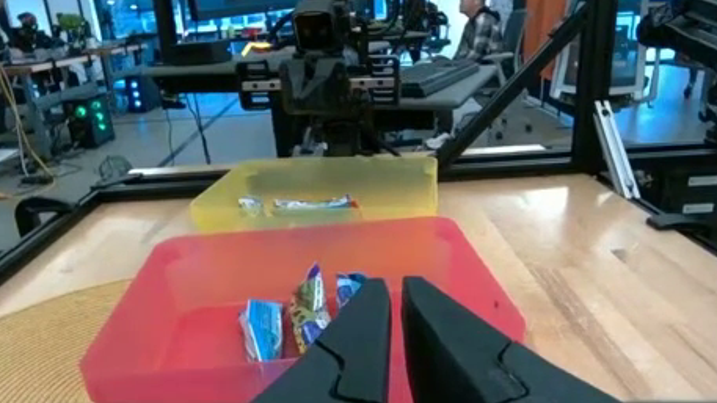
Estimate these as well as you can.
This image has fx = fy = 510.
[INFO] spatial distance the spot at pixel [245, 352] to the spot at pixel [168, 33] (inches): 41.0
[INFO] farther from lens, the spot at pixel [331, 272] or the spot at pixel [190, 372]: spot at pixel [331, 272]
[INFO] the spot at pixel [673, 383] to the spot at pixel [19, 182] straight line (inches): 160.8
